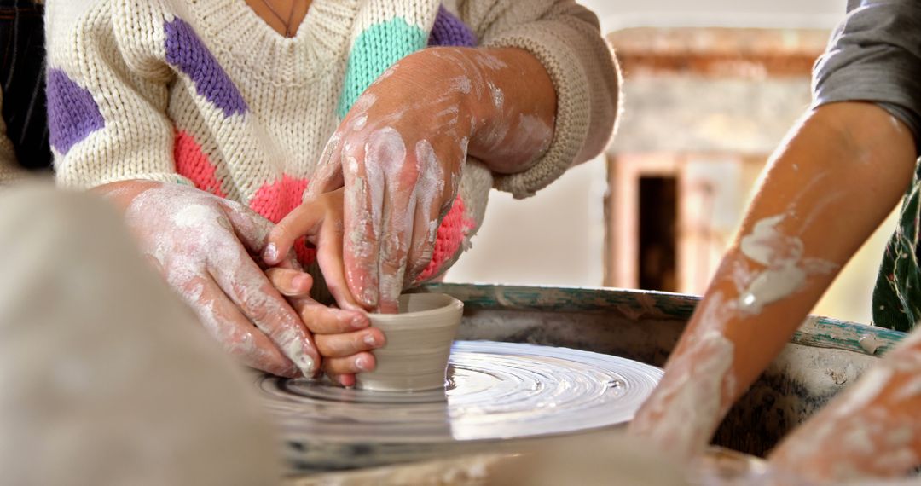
1. Please report the distance between the lens and point (x=790, y=223). (in cm)
91.7
2. In three-dimensional space, how far apart are the pottery wheel @ (x=457, y=407) and the wet clay cylinder @ (x=414, y=344) (cm)?
6.9
3. Depth reading at the wet clay cylinder @ (x=414, y=344) (cm)?
102.4
